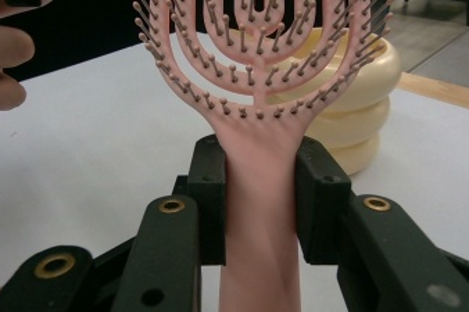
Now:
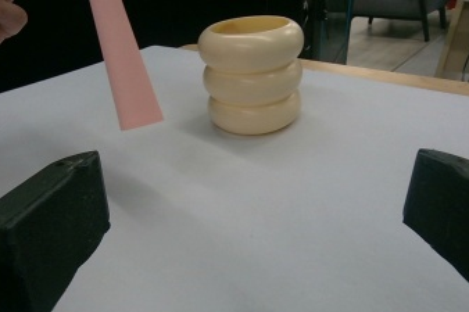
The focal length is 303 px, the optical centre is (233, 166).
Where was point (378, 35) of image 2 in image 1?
[414, 14]
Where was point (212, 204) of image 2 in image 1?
hidden
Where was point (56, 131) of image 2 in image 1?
[81, 144]
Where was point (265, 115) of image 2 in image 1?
[339, 159]
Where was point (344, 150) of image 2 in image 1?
[438, 215]
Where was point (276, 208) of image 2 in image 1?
hidden
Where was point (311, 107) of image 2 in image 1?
[384, 140]
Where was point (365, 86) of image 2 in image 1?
[446, 113]
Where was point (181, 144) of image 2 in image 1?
hidden
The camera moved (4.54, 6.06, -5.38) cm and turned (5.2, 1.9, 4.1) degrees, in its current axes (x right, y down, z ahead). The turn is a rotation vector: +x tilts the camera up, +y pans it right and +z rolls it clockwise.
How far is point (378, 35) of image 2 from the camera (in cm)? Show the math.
In image 1: (414, 14)
Lens distortion: small
Corrected for the turn = (414, 14) rotated by (-5.2, -1.9, -4.1) degrees = (384, 38)
Parallax in x = 384 − 378 = 6 px, too small to triangulate
Depth by eye ≈ 317.6 cm
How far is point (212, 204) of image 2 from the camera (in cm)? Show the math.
In image 1: hidden, so can't triangulate
Depth by eye ≈ 23.4 cm
